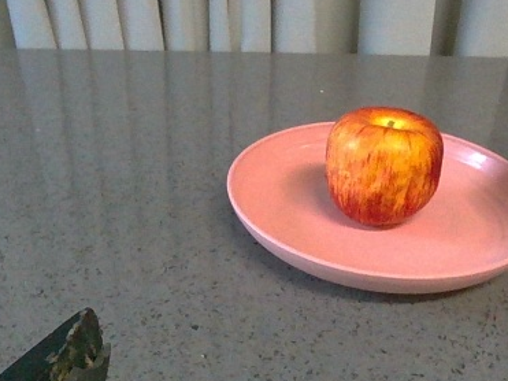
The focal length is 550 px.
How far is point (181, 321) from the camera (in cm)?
26.7
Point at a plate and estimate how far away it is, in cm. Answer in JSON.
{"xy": [484, 221], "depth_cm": 34.3}
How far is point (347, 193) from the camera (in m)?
0.32
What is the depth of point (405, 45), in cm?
71.3
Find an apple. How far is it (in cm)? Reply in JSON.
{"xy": [384, 159], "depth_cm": 30.0}
